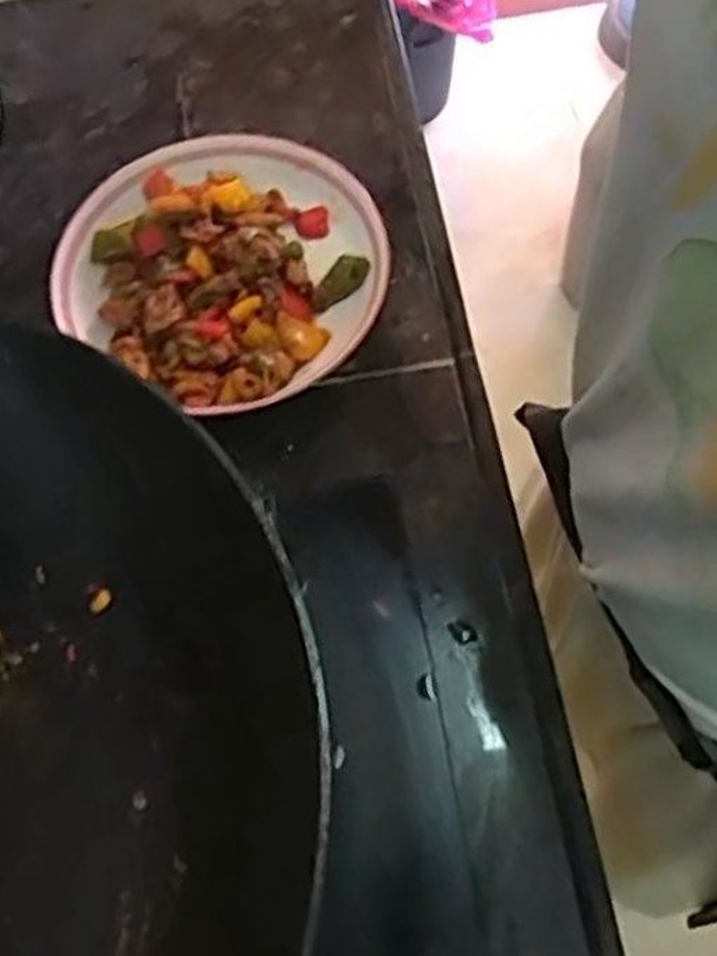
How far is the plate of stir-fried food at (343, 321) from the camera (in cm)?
63.3
